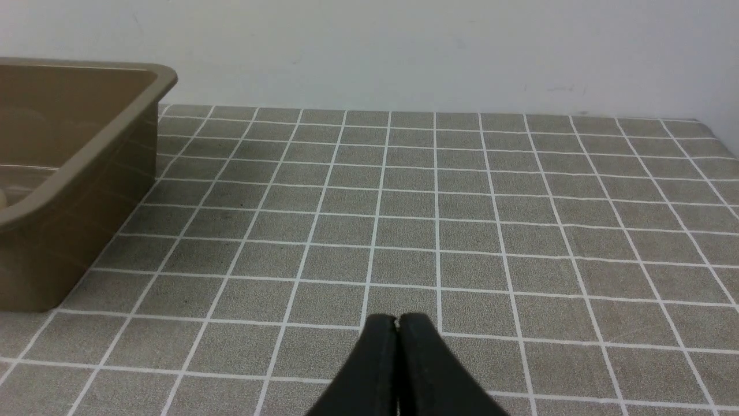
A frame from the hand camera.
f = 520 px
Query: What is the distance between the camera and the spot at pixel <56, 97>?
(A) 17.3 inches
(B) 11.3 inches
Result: (A) 17.3 inches
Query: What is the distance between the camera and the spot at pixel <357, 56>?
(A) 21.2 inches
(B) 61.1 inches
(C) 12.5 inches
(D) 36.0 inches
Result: (A) 21.2 inches
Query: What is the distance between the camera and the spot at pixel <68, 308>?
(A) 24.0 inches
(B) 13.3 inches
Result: (B) 13.3 inches
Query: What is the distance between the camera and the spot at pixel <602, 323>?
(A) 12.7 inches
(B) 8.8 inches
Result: (A) 12.7 inches
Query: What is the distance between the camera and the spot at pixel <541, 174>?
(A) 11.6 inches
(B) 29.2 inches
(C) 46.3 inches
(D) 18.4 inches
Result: (D) 18.4 inches
